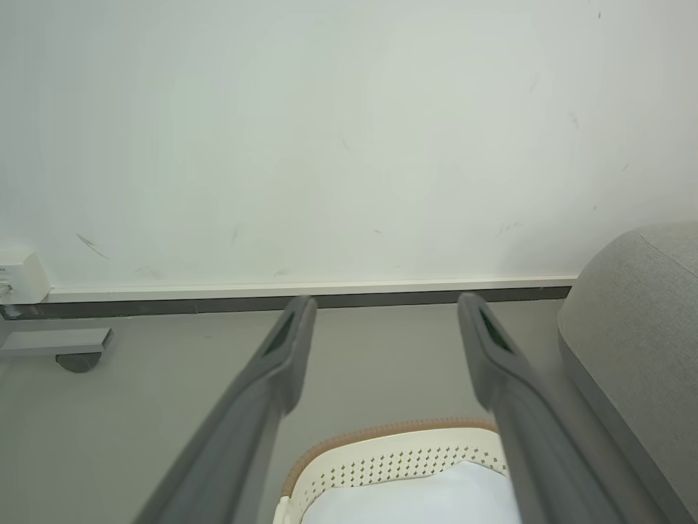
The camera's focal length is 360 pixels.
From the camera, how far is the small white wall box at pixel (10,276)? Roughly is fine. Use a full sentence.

In this image, the depth of the small white wall box at pixel (10,276) is roughly 68 centimetres.

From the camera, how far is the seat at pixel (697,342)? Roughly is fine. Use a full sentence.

In this image, the depth of the seat at pixel (697,342) is roughly 39 centimetres.

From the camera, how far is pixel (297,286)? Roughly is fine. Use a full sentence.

In this image, the depth of pixel (297,286) is roughly 80 centimetres.

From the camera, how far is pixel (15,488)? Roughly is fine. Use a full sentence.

In this image, the depth of pixel (15,488) is roughly 50 centimetres.

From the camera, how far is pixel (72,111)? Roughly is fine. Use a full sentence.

In this image, the depth of pixel (72,111) is roughly 58 centimetres.

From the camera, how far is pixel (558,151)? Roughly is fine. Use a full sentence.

In this image, the depth of pixel (558,151) is roughly 68 centimetres.

